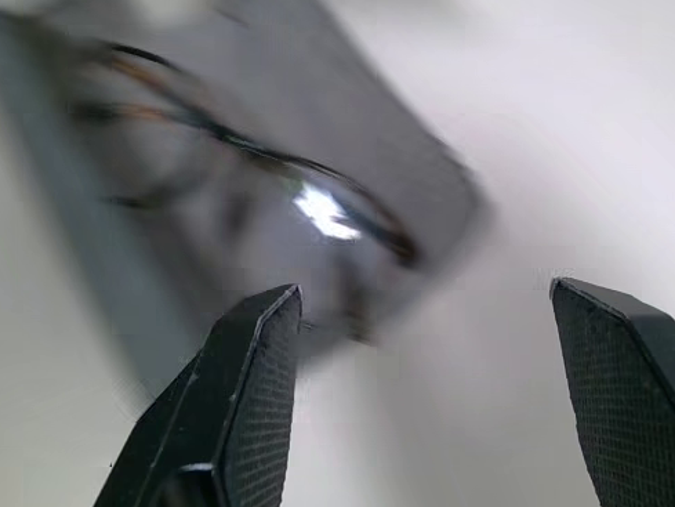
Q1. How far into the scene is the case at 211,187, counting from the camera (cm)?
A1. Roughly 19.5cm.

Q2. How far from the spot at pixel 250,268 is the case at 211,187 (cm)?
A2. Best guess: 3.5cm.

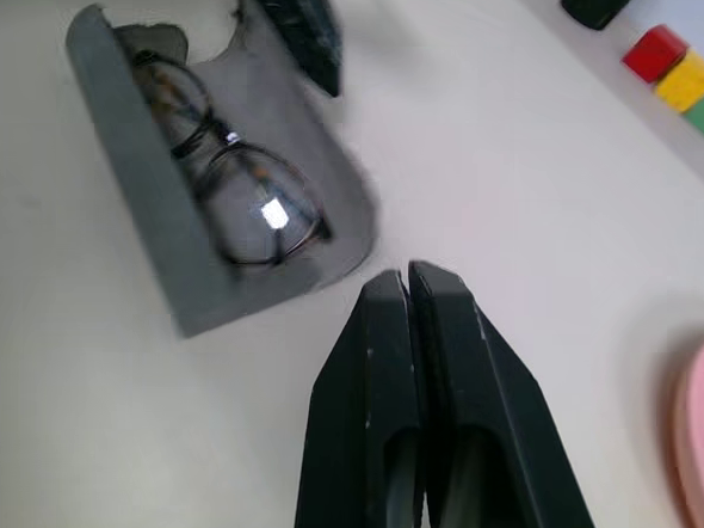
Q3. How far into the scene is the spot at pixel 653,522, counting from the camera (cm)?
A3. Roughly 20.8cm.

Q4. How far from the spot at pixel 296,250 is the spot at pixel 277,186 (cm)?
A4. Best guess: 3.6cm.

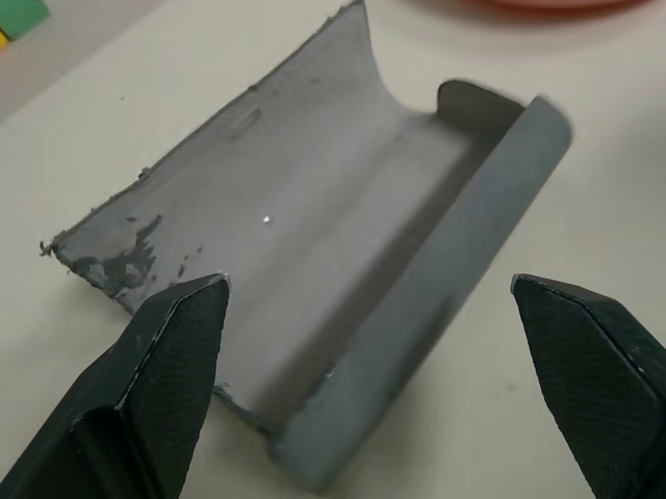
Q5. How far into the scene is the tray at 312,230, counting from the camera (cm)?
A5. Roughly 16.4cm.

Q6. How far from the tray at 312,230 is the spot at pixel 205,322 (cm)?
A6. Best guess: 8.3cm.

